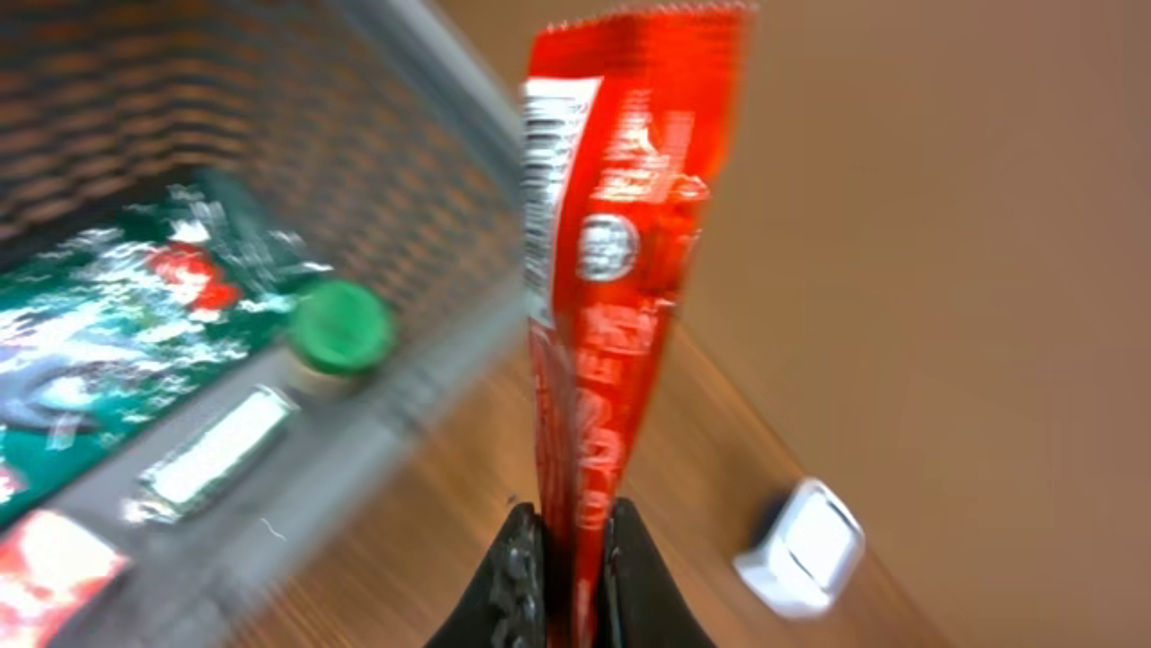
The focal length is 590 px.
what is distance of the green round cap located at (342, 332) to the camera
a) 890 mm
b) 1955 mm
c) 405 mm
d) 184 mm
c) 405 mm
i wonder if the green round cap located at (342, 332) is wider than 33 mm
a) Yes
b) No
a) Yes
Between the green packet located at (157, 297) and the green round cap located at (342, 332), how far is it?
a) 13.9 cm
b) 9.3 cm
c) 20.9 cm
a) 13.9 cm
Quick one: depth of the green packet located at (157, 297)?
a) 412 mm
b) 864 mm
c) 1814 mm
a) 412 mm
